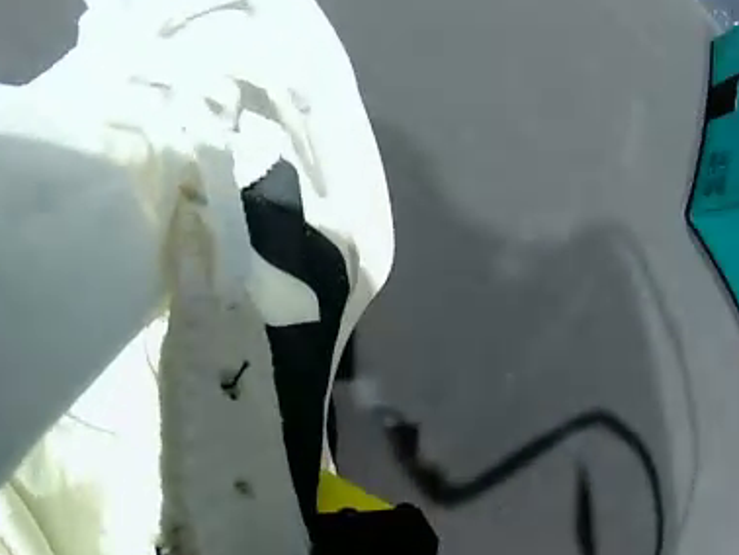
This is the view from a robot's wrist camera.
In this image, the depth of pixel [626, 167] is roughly 9.9 in.
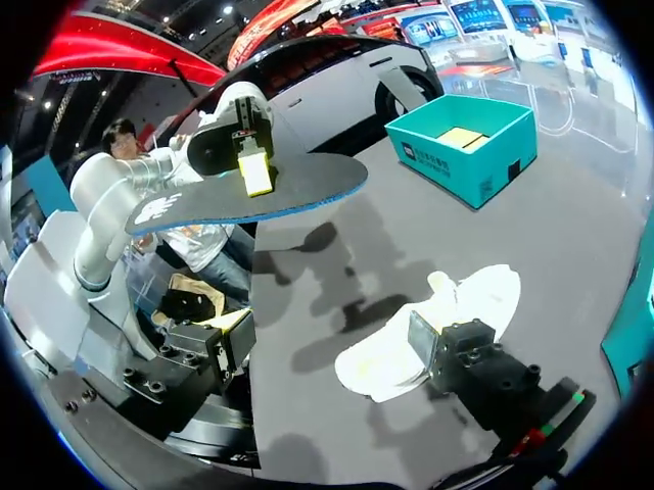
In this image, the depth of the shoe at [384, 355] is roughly 9.3 in.
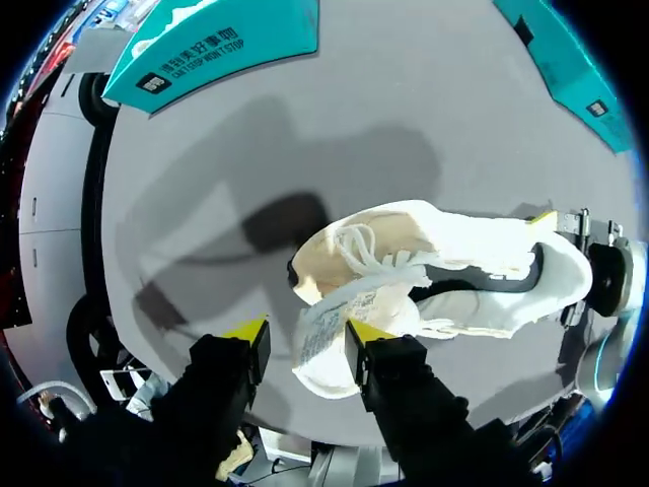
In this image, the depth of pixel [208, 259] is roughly 10.6 in.
